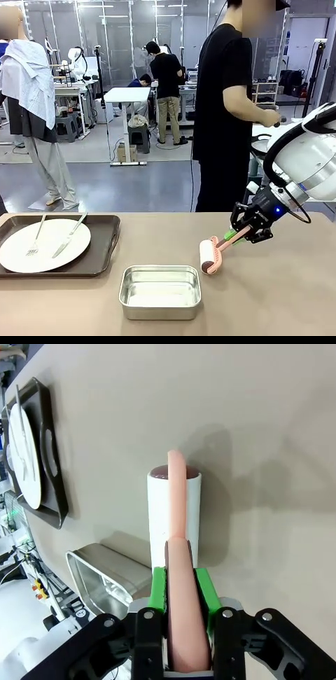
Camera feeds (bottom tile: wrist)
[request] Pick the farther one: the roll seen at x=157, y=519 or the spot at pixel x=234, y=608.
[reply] The roll seen at x=157, y=519
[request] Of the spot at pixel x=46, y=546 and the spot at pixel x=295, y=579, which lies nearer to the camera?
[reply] The spot at pixel x=295, y=579
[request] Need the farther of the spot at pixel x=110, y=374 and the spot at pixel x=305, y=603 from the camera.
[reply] The spot at pixel x=110, y=374
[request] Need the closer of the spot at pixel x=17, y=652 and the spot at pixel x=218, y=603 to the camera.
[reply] The spot at pixel x=218, y=603
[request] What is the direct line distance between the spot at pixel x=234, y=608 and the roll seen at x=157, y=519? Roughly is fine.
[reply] 10 centimeters
